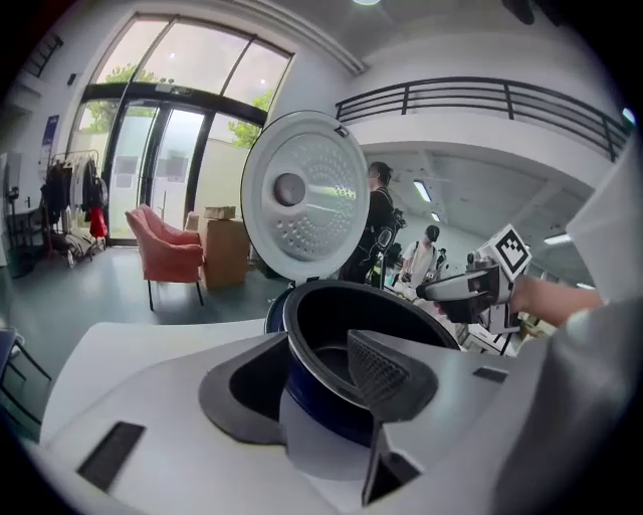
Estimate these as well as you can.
1. Any idea how far pixel (376,126) is from pixel (200,306) (meters)?
3.34
2. What's the as-the-crow-flies distance from pixel (219,292) to pixel (210,154) (meters)?
2.30
3. Which has the larger depth value, pixel (206,241) or pixel (210,154)?
pixel (210,154)
4. I'd like the distance from the camera to pixel (267,241). Give it in meters.
0.19
5. Could you tell me how far apart pixel (206,241) and pixel (290,169) really are (meters)?
1.62
